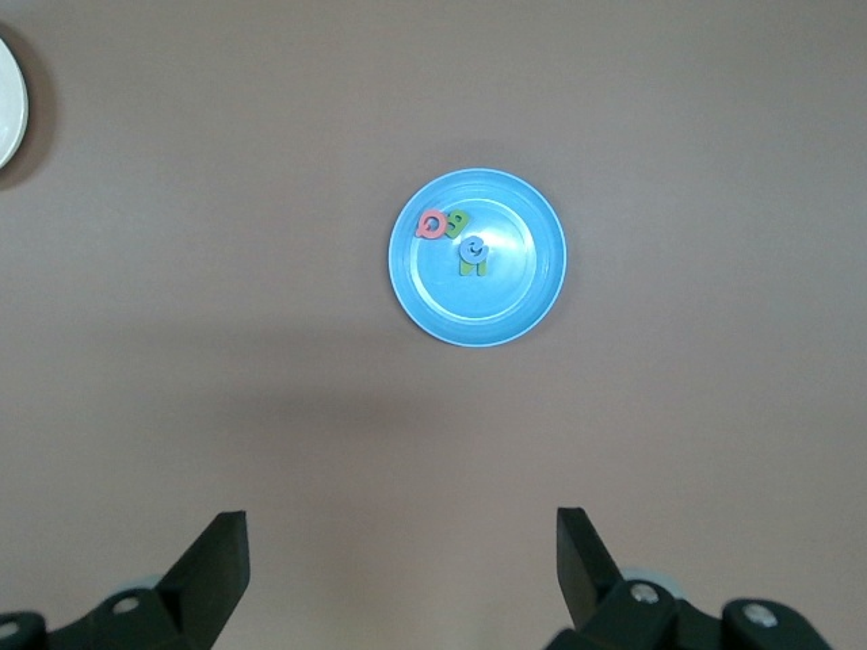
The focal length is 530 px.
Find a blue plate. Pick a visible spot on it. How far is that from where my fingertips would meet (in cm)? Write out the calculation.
Where the fingertips would meet: pixel (402, 518), depth: about 16.4 cm
Blue plate: pixel (508, 305), depth: about 60.1 cm
Ahead = object depth - fingertip depth = 60.1 - 16.4 = 43.7 cm
Right of the fingertips: about 9.3 cm
Down from the fingertips: about -8.5 cm
Straight-line distance = sqrt(ahead^2 + right^2 + down^2) = sqrt(43.7^2 + 9.3^2 + (-8.5)^2) = 45.5 cm
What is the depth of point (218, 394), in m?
0.633
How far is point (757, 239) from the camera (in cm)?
59.4
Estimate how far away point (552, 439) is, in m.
0.625
